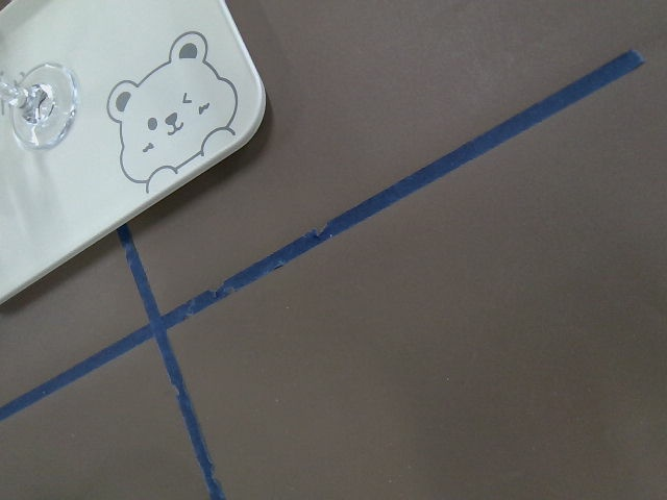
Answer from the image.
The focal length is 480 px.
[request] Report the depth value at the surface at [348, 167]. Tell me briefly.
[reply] The depth is 292 mm.
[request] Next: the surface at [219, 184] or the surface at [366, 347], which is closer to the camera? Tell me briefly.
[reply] The nearer one is the surface at [366, 347].
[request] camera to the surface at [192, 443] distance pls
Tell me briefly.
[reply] About 311 mm.
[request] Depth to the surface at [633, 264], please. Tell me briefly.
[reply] Somewhere near 237 mm.
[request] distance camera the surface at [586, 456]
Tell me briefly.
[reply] The camera is 236 mm from the surface at [586, 456].
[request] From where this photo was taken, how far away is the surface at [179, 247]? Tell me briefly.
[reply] Maybe 328 mm.
